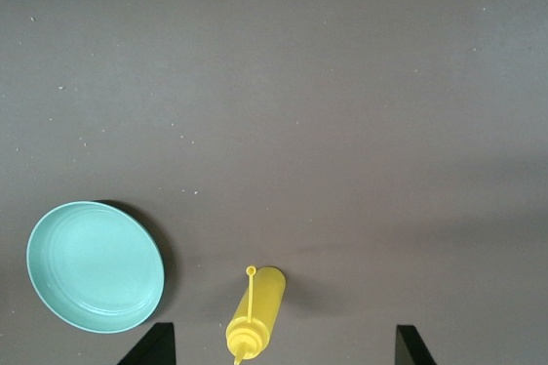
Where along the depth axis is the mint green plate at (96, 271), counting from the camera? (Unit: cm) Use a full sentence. The mint green plate at (96, 271) has a depth from the camera of 55.0 centimetres.
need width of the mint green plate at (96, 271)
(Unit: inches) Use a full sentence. Width-wise, the mint green plate at (96, 271) comes in at 7.8 inches.
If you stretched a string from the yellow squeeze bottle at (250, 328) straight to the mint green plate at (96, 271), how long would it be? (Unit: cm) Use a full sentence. The mint green plate at (96, 271) lies at a distance from the yellow squeeze bottle at (250, 328) of about 39.5 centimetres.
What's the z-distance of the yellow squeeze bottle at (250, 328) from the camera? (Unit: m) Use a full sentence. Along the camera's viewing axis, the yellow squeeze bottle at (250, 328) is 0.266 metres out.
